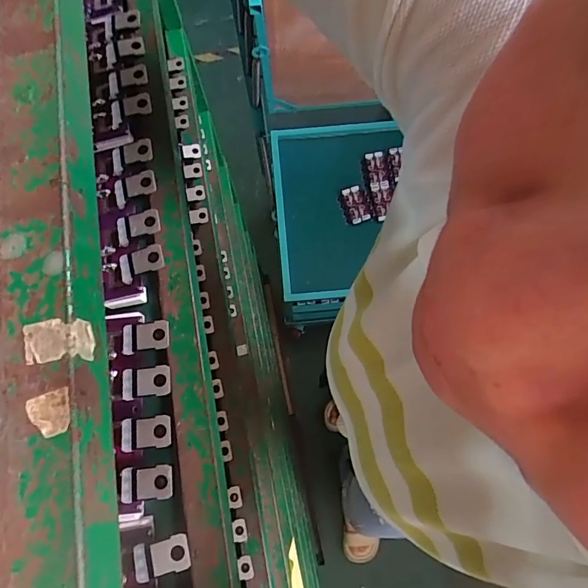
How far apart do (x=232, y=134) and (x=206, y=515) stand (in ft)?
5.16

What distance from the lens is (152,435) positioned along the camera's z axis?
221mm

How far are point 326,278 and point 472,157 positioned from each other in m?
1.05

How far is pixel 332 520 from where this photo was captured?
1256mm

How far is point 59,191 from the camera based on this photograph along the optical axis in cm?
11.7

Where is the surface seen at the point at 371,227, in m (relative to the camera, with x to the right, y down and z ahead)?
(0.216, -0.185, 1.206)

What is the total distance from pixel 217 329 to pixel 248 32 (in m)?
0.76

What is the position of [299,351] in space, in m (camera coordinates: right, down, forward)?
(0.019, 0.183, 1.370)

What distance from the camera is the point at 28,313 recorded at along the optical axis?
0.11m

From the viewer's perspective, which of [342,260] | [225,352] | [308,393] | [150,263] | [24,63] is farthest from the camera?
[308,393]

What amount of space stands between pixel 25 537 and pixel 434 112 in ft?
0.73

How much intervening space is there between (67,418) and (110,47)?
0.943 feet

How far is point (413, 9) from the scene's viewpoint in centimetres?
18.9

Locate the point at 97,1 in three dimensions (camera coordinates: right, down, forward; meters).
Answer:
(-0.146, -0.217, 0.320)

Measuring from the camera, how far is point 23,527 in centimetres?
9.3

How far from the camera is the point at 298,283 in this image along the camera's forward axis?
1163mm

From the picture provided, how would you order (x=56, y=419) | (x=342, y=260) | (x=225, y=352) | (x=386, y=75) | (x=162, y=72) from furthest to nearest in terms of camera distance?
(x=342, y=260) → (x=225, y=352) → (x=162, y=72) → (x=386, y=75) → (x=56, y=419)

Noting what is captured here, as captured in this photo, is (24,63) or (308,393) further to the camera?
(308,393)

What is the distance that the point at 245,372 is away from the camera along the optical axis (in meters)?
0.51

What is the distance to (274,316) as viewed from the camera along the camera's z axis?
135.6cm

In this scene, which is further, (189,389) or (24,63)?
(189,389)

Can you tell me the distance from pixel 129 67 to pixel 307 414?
1162 mm

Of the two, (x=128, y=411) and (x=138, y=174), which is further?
(x=138, y=174)
